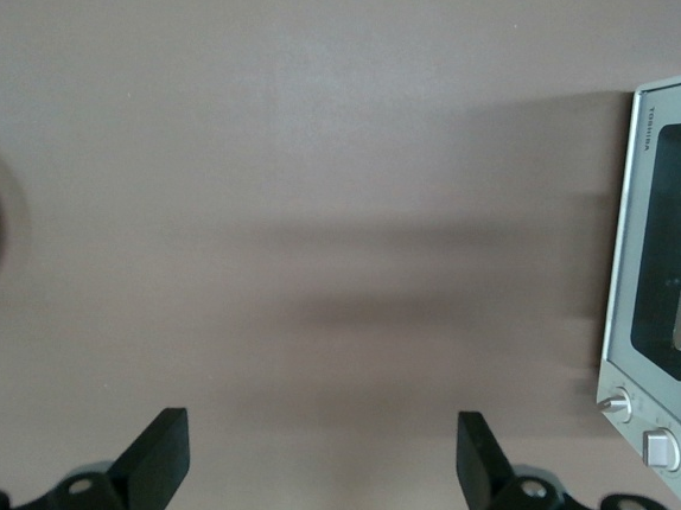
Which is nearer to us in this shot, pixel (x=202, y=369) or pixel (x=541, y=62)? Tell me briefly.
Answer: Looks like pixel (x=541, y=62).
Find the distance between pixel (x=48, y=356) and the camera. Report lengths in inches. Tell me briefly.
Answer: 22.9 in.
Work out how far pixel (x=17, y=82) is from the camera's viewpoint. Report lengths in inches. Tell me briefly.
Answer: That's 20.1 in.
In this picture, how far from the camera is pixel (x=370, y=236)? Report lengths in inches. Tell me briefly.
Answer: About 20.8 in.
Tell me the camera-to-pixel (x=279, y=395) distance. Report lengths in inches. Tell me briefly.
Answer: Looks like 22.8 in.
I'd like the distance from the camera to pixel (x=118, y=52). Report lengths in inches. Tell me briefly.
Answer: 19.6 in or so.
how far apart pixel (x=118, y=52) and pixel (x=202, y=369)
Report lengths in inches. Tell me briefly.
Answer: Estimated: 14.8 in.
